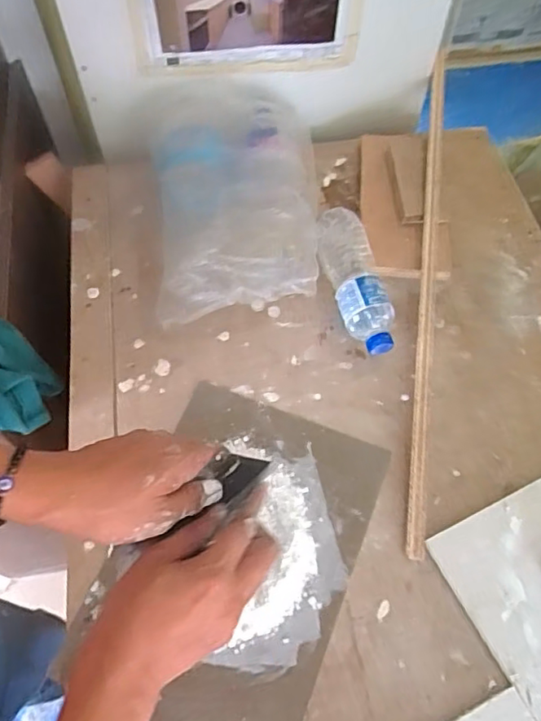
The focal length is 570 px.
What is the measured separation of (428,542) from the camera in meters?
0.588

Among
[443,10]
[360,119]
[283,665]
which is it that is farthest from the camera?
[360,119]

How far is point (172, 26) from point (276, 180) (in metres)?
0.255

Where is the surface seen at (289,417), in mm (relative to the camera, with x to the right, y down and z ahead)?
(22, 66, 665)

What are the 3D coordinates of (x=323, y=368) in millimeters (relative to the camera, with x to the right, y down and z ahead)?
(64, 9, 697)

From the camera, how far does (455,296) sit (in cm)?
74.4

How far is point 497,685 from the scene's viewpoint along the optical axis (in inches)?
20.72

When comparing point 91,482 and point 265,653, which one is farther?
point 265,653

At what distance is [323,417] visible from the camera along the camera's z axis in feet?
2.184

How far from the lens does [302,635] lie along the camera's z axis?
55.1cm

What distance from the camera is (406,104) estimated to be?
894 millimetres

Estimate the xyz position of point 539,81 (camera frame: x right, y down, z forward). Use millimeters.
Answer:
(978, -1013, 2063)

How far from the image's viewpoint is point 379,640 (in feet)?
1.806

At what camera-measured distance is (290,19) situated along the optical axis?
766 mm

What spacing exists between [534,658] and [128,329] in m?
0.567

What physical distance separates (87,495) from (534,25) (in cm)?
235.2

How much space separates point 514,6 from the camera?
1.945m

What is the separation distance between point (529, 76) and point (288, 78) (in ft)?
5.428

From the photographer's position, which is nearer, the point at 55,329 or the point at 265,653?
the point at 265,653

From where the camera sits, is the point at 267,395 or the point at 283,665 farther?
the point at 267,395

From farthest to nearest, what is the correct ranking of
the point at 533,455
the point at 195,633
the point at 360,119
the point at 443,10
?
the point at 360,119, the point at 443,10, the point at 533,455, the point at 195,633

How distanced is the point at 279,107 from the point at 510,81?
1.668 m

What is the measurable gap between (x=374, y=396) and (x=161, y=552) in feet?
1.165
